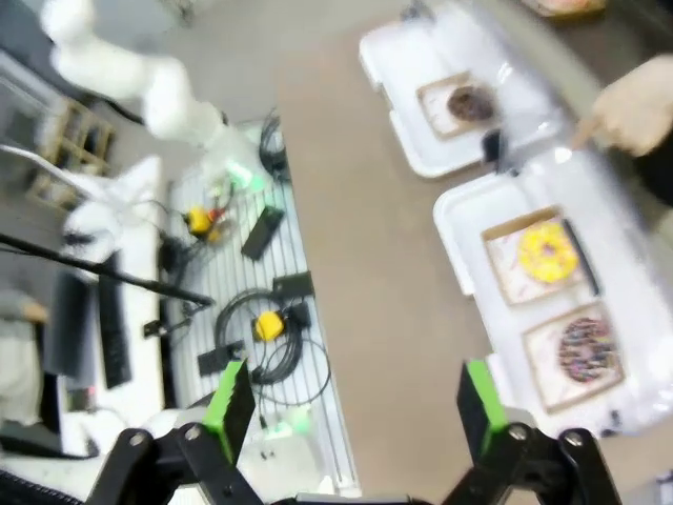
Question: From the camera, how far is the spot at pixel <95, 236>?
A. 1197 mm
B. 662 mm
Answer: A

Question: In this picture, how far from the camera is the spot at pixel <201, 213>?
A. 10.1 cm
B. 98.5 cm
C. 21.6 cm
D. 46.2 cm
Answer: B

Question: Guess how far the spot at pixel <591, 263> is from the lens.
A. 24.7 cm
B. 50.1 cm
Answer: B

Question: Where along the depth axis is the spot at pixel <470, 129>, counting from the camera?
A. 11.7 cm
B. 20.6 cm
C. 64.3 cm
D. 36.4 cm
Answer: C

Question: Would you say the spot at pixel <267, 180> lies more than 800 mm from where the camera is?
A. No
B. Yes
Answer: B

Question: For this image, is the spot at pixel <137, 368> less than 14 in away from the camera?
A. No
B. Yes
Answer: A

